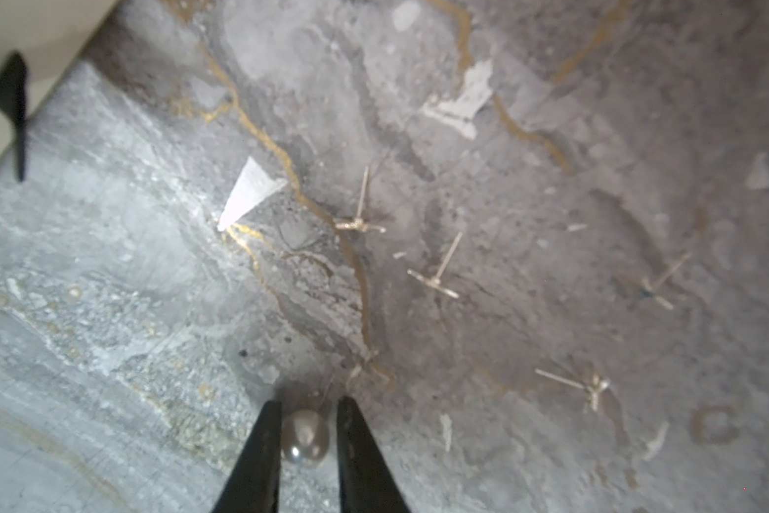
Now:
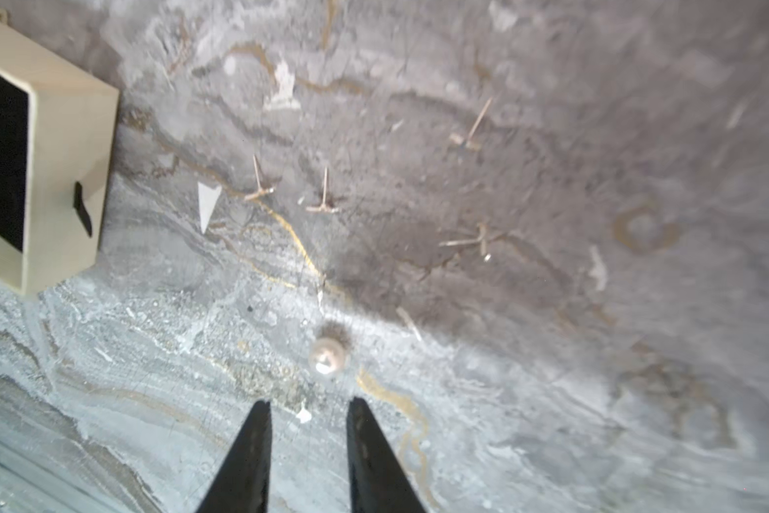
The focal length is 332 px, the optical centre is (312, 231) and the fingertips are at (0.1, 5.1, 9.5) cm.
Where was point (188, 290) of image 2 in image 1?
[149, 295]
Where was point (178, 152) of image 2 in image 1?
[236, 93]
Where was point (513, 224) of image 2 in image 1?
[616, 379]
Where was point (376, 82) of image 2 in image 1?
[588, 165]
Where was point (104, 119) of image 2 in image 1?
out of view
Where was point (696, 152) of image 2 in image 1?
out of view
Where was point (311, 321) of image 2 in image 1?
[325, 395]
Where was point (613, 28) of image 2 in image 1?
out of view
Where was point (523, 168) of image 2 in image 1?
[664, 333]
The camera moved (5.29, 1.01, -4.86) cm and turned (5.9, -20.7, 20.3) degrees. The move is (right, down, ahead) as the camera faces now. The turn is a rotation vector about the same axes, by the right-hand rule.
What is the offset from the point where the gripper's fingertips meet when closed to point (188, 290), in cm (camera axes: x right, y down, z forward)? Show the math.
Match in image 1: (149, 295)
Lens distortion: small
Corrected for the turn = (149, 295) rotated by (-5.9, 20.7, -20.3) degrees = (311, 353)
Disparity in x = 311 - 188 = 123 px
Pixels from centre = 311 - 312 = -1 px
Depth = (focal length × move right - pixels from centre × move ahead) / disparity = (332 × 5.29 - (-1) × (-4.86)) / 123 = (1756.28 - 4.86) / 123 = 1751.42 / 123 = 14.2 cm
Right of the camera = (x - centre x) × depth / focal length = (188 - 312) × 14.2 / 332 = -5.3 cm
Down from the camera = (y - centre y) × depth / focal length = (290 - 231) × 14.2 / 332 = 2.5 cm
Offset = (right, down, depth) - fingertips = (-5.3, 2.5, 14.2) - (0.1, 5.1, 9.5) = (-5.4, -2.6, 4.7) cm
If I closed now, would that point be between the fingertips? no
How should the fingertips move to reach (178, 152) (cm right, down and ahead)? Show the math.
Match in image 1: (236, 93)
Lens distortion: small
Corrected for the turn = (236, 93) rotated by (-5.9, 20.7, -20.3) degrees = (321, 147)
Disparity in x = 321 - 178 = 143 px
Pixels from centre = 321 - 312 = 9 px
Depth = (focal length × move right - pixels from centre × move ahead) / disparity = (332 × 5.29 - 9 × (-4.86)) / 143 = (1756.28 - (-43.74)) / 143 = 1800.02 / 143 = 12.6 cm
Right of the camera ≈ -5.1 cm
Down from the camera ≈ -2.8 cm
Offset = (right, down, depth) - fingertips = (-5.1, -2.8, 12.6) - (0.1, 5.1, 9.5) = (-5.2, -7.9, 3.1) cm
If I closed now, would that point be between the fingertips? no
